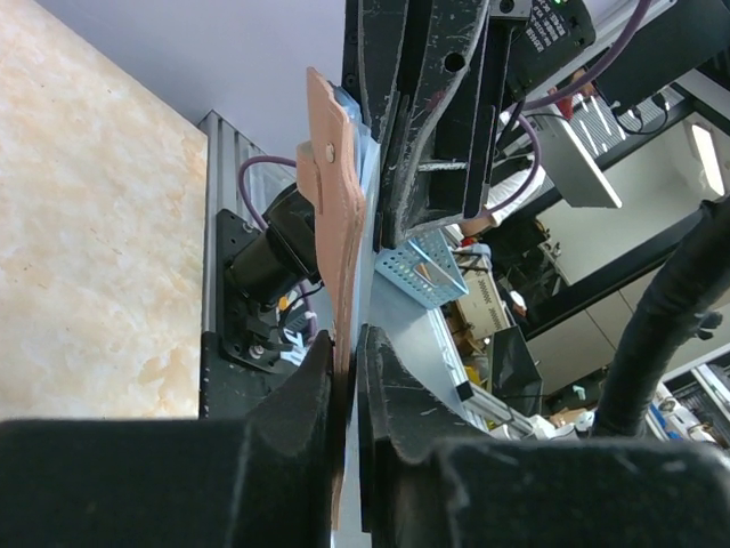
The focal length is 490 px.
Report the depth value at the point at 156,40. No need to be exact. 60 cm
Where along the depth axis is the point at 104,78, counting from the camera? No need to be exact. 52 cm
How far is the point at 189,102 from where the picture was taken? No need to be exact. 67 cm
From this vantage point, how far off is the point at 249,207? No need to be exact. 60 cm
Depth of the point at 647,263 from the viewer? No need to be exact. 410 cm
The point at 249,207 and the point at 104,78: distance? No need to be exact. 21 cm
